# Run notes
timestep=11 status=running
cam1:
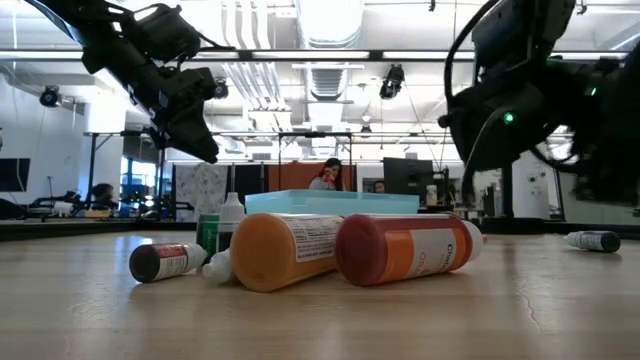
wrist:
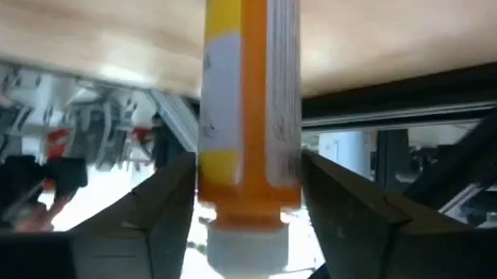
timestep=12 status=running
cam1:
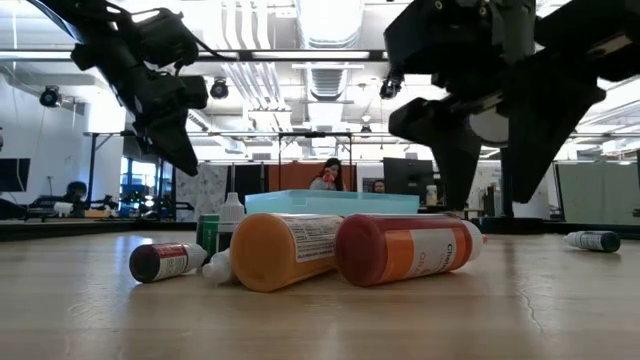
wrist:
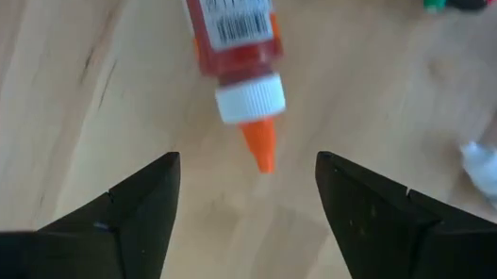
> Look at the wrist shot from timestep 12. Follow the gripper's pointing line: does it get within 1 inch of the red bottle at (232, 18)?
no
